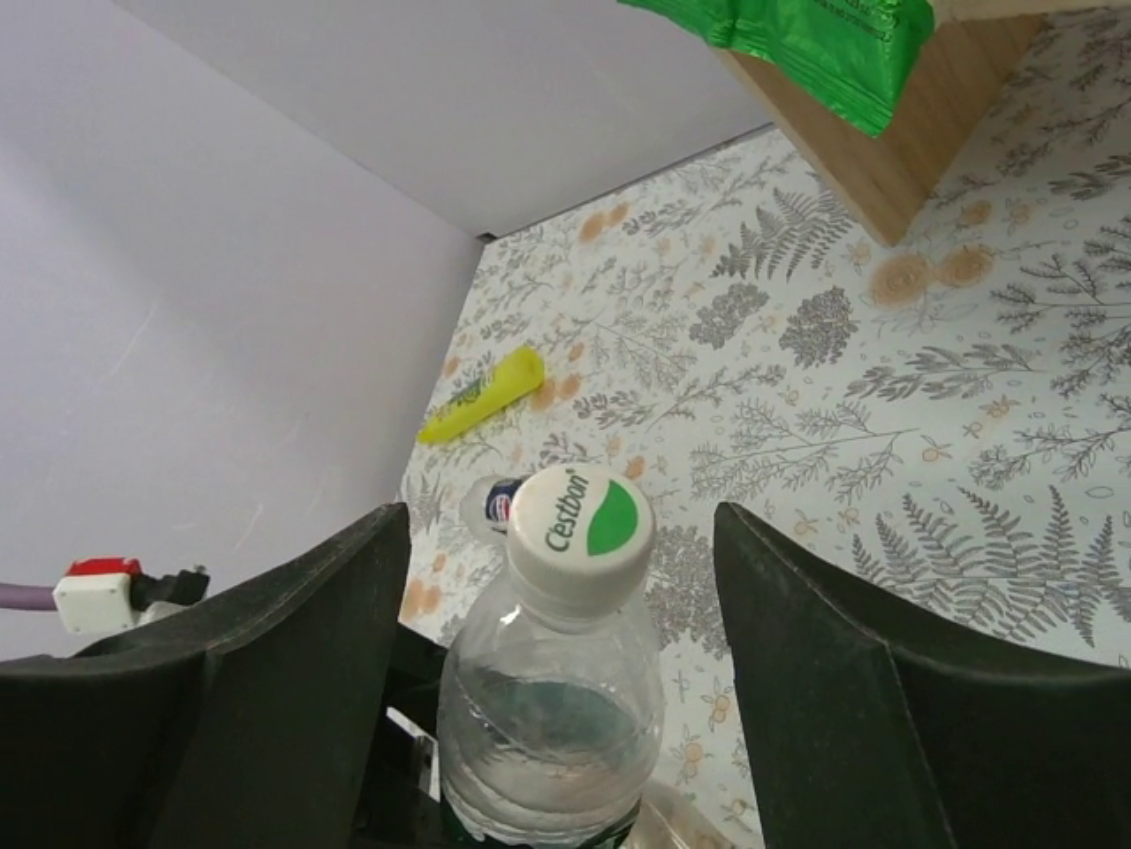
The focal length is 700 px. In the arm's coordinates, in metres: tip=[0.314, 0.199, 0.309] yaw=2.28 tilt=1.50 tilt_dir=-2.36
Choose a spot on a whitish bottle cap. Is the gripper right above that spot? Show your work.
Whitish bottle cap: at (584, 522)
Spot straight below the gripper: (559, 521)
Offset right in the picture ≈ 0.007 m
Offset up in the picture ≈ -0.002 m
Picture right, in the arm's axes = (cos(yaw), sin(yaw)) = (cos(2.28), sin(2.28)) = (-0.651, 0.759)
Picture up, in the arm's axes = (-sin(yaw), cos(yaw)) = (-0.759, -0.651)
Move = offset right × picture right + offset up × picture up = 0.007 × (-0.651, 0.759) + (-0.002) × (-0.759, -0.651) = (-0.003, 0.007) m
Goal = tip + move = (0.314, 0.199) + (-0.003, 0.007) = (0.311, 0.206) m
Distance to move = √((-0.003)² + 0.007²) = 0.008 m
Lined up (within 0.02 m)? 0.008 < 0.02, so yes
